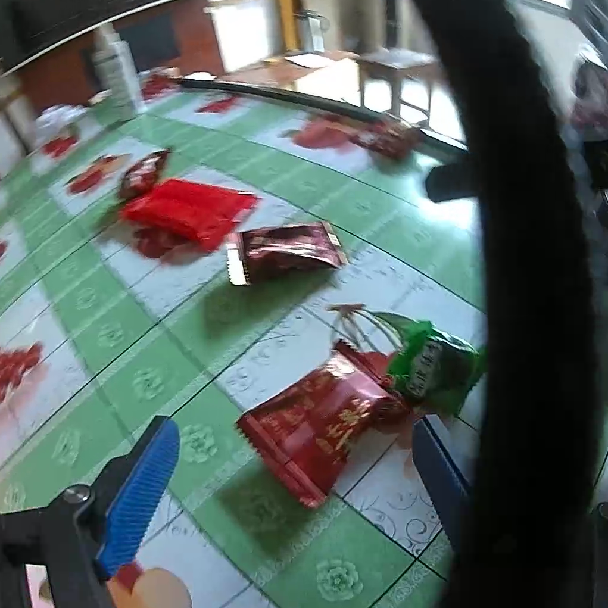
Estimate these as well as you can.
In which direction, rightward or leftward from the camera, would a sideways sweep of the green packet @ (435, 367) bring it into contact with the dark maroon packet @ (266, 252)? Leftward.
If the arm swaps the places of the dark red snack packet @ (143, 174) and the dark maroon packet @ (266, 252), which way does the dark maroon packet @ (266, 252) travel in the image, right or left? Left.
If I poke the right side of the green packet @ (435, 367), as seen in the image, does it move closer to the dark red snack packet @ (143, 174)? Yes.
